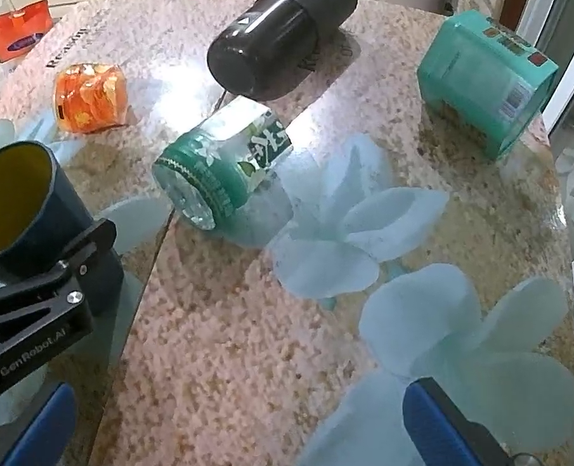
the black flask at <280, 23> z-depth (cm): 31
closer one (the orange packet at <89, 99>, the spot at <554, 326>): spot at <554, 326>
the black flask at <280, 23> ↔ the green jar at <222, 165> distance (cm): 16
the teal tin at <486, 83> z distance from camera (cm): 26
the spot at <452, 178> or the green jar at <222, 165> nearer camera: green jar at <222, 165>
